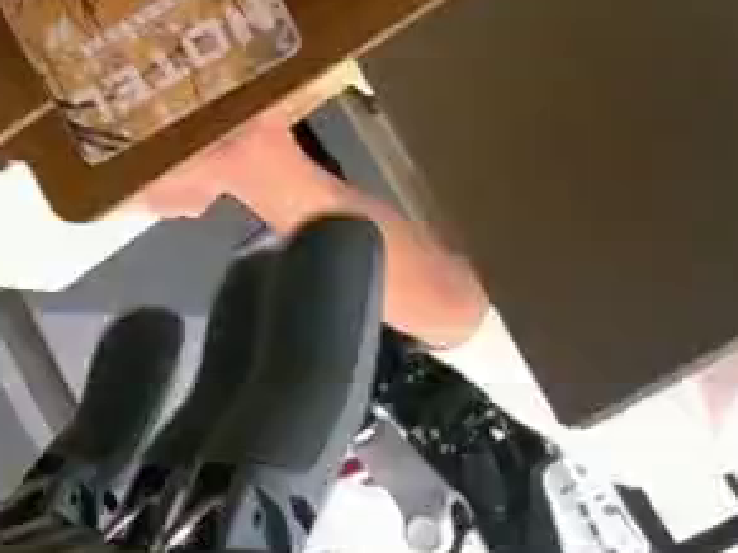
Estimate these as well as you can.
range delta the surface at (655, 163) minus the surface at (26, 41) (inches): 3.8
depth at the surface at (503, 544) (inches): 78.6
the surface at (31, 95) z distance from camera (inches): 9.5
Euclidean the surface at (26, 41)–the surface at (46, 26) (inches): 0.2
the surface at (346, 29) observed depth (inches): 10.2
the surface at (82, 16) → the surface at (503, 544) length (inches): 73.4
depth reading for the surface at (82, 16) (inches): 9.2
